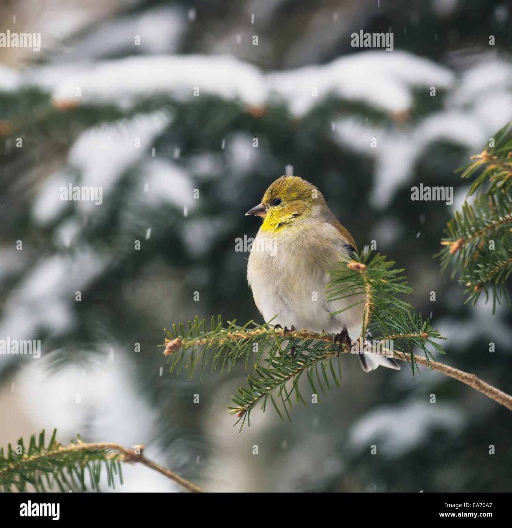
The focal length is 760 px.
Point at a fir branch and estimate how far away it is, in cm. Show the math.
Position in the image: (305, 342)
Edge pixels: (171, 369), (410, 308)
Size in pixels = √((410 − 171)² + (369 − 308)²) = 247 px
True size ≈ 11.2 cm
Depth = focal length × true size ÷ size in pixels = 760 × 11.2 ÷ 247 = 34.5 cm
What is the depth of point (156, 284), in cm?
50.7
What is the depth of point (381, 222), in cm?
50.7
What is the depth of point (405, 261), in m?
0.512
